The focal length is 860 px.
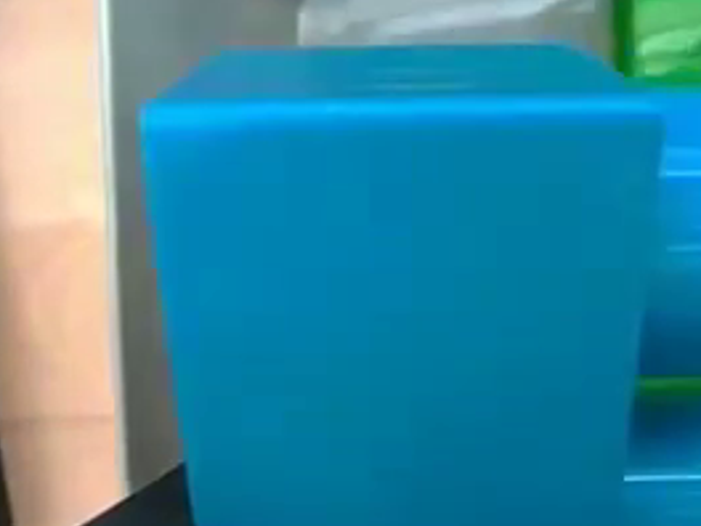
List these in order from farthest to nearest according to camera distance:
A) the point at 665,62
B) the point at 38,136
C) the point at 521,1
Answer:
the point at 38,136, the point at 521,1, the point at 665,62

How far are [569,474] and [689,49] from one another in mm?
110

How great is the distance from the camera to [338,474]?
7.4 centimetres

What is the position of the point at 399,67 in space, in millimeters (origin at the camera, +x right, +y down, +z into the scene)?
(5, -18, 80)

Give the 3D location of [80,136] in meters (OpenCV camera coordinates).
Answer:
(-0.062, -0.029, 0.207)

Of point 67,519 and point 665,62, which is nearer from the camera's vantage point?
point 665,62

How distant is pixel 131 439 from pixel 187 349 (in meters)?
0.07

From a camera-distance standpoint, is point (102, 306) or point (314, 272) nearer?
point (314, 272)

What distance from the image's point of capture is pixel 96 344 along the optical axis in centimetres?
21.5

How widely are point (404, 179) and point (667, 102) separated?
0.105ft

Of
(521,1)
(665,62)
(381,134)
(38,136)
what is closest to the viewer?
(381,134)

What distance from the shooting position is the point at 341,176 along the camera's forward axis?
6.6 centimetres

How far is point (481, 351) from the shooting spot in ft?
0.23

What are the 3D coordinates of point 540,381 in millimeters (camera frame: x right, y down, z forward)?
(16, 10, 70)

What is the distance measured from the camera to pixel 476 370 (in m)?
0.07

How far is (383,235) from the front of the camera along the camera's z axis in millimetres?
67

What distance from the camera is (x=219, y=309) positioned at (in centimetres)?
6.9

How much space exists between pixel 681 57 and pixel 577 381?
10.7cm

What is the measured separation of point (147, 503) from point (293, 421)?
2.0cm

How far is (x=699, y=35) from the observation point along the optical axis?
15.5cm

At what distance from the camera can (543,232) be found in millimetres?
66
